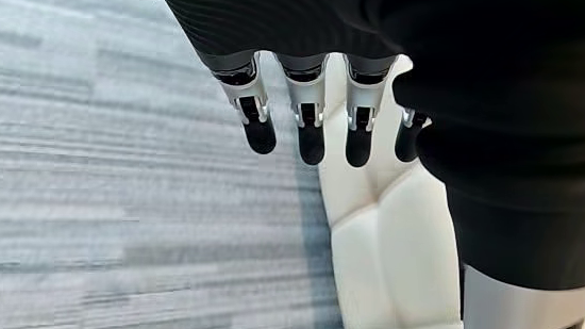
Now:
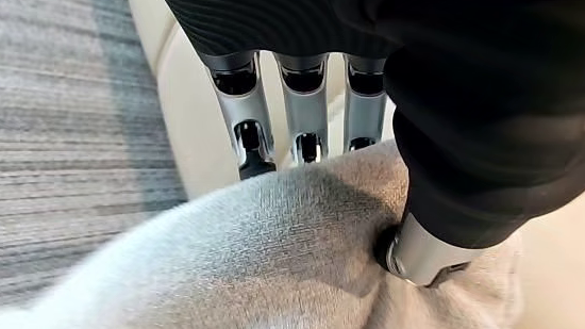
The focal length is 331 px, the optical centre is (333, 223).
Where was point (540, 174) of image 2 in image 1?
on the gripper
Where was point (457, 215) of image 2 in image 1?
on the gripper
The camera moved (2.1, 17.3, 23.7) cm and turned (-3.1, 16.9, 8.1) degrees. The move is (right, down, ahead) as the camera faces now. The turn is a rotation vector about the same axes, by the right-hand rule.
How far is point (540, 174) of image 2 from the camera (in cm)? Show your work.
In image 1: it moves with the camera, so can't triangulate
Depth ≈ 4.9 cm
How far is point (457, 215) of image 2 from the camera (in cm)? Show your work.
In image 1: it moves with the camera, so can't triangulate
Depth ≈ 6.2 cm
